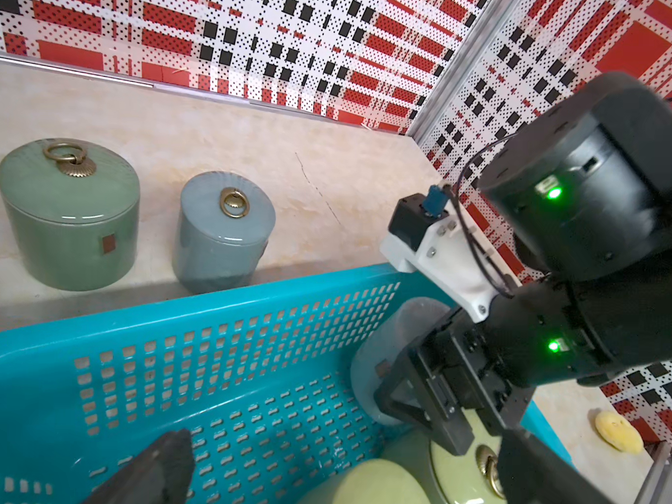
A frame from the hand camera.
dist the green canister at column 70, row 213 to point column 138, row 289? Round it.
0.09 metres.
How much distance lies between the turquoise basket at column 34, row 336 and the pale grey-blue tea canister at column 377, row 346, point to point? Round it.
0.22 metres.
Which of these two is further from the camera: the pale grey-blue tea canister at column 377, row 346, the turquoise basket at column 34, row 336?
The pale grey-blue tea canister.
